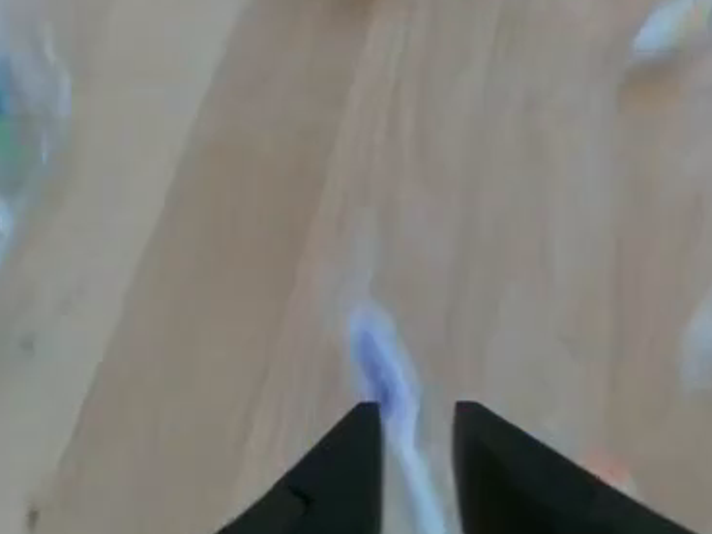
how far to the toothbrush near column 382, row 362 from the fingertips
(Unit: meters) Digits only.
0.064
